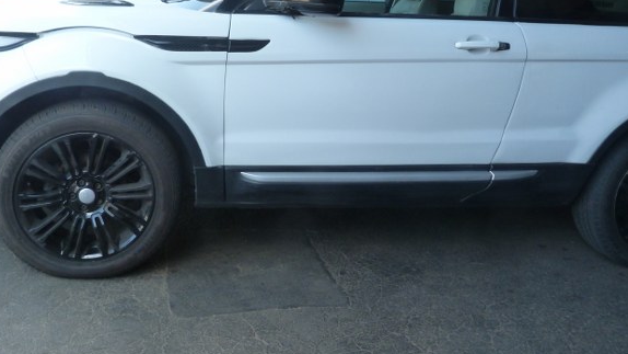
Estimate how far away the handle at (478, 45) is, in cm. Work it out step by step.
Edge pixels: (454, 45), (510, 46)
True size ≈ 24.4 cm
Size in the image = √((510 - 454)² + (46 - 45)²) = 56 px
Focal length ≈ 630 px
Depth = focal length · true size / size in the image = 630 · 24.4 / 56 = 274.5 cm
